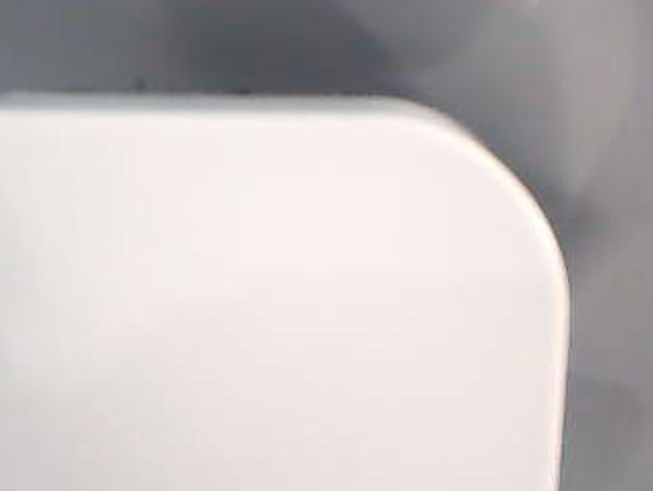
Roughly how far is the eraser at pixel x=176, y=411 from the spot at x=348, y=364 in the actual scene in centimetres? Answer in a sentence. Going straight from the eraser at pixel x=176, y=411 to the spot at x=348, y=364 covers 1.5 centimetres.
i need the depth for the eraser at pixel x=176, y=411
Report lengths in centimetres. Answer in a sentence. The eraser at pixel x=176, y=411 has a depth from the camera of 7.9 centimetres.
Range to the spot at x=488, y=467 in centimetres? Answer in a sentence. The photo places the spot at x=488, y=467 at a depth of 8.1 centimetres.
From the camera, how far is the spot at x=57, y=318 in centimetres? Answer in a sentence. Along the camera's viewing axis, the spot at x=57, y=318 is 7.7 centimetres out.
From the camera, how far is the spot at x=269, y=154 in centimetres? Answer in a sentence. Judging by eye, the spot at x=269, y=154 is 7.4 centimetres from the camera.
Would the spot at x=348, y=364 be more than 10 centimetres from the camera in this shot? Nope
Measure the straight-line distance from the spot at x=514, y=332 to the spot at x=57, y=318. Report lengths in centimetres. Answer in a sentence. Going straight from the spot at x=514, y=332 to the spot at x=57, y=318 covers 3.9 centimetres.
